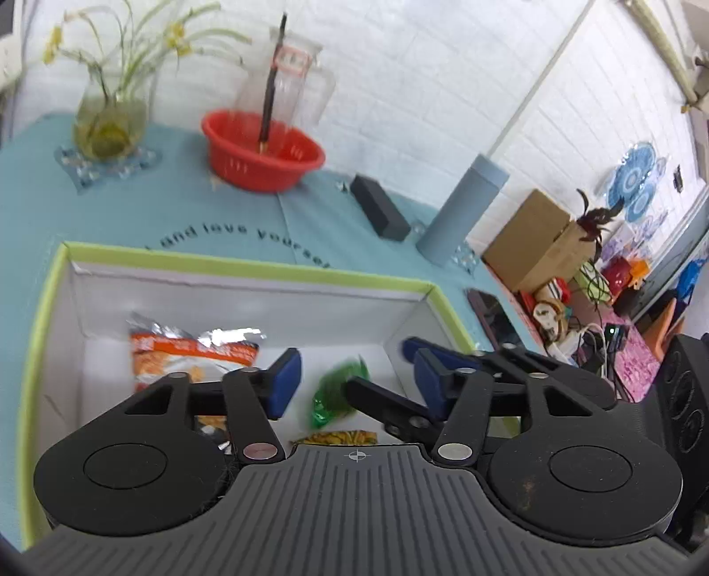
If I drew a straight line from point (x=545, y=103) to point (x=603, y=241), how long would it be? [mm] No need to be exact. Number only. 801
For the log: distance between point (x=404, y=117) and point (x=625, y=193)? [mm] No need to be exact. Number only. 977
So how far away from us is point (x=351, y=176) in this picture? [mm] No need to be exact. Number only. 617
From the camera's viewpoint, is point (x=404, y=117) closer in than point (x=603, y=241)? Yes.
